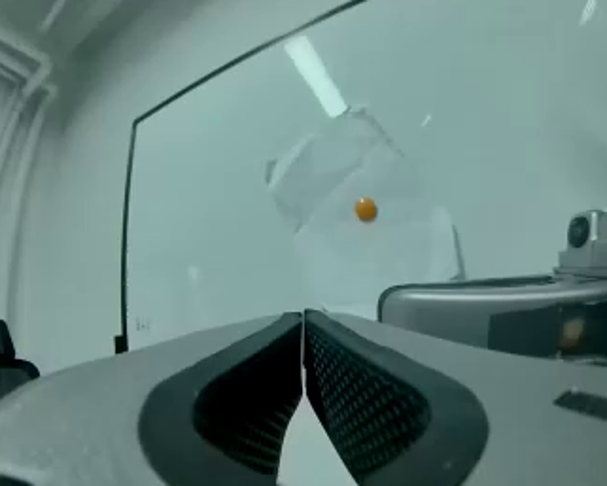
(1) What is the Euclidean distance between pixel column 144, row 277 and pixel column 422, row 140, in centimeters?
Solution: 59.0
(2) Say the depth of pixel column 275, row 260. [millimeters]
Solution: 451
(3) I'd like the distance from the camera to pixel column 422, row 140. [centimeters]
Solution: 37.4
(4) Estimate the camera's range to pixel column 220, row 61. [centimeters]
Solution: 102.6
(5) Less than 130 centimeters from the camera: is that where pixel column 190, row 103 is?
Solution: yes
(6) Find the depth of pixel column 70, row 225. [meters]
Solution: 1.398
